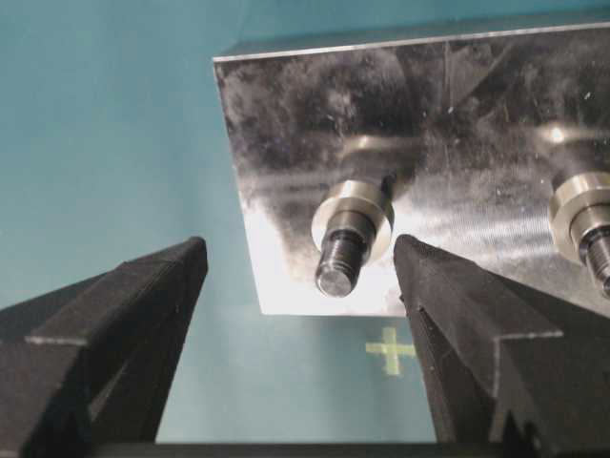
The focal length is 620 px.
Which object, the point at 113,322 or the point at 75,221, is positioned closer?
the point at 113,322

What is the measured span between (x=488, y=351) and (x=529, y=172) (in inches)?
4.32

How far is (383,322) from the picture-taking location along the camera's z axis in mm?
263

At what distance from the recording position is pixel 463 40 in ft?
0.584

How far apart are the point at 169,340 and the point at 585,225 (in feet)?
0.361

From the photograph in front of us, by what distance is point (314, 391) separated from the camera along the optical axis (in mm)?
292

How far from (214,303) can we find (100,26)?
124mm

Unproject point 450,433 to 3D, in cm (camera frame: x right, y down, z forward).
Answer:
(2.9, 3.8, 12.0)

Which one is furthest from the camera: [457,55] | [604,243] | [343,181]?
[343,181]

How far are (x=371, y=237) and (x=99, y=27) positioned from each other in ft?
0.426

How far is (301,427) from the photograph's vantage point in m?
0.305

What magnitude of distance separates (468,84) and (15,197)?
0.199 metres

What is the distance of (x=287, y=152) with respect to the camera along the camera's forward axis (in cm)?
20.7

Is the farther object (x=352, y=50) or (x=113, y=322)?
(x=352, y=50)

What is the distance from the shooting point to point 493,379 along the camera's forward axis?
100mm

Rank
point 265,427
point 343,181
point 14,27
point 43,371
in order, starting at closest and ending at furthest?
1. point 43,371
2. point 343,181
3. point 14,27
4. point 265,427

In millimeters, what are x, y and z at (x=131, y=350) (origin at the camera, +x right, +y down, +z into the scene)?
(-31, 20, 112)

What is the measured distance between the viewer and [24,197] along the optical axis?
272mm

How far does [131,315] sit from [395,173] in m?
0.115

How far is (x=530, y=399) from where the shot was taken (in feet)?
0.276

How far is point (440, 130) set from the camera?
192 millimetres

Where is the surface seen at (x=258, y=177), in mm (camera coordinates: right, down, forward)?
(-15, -21, 213)

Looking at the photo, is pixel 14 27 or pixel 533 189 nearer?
pixel 533 189
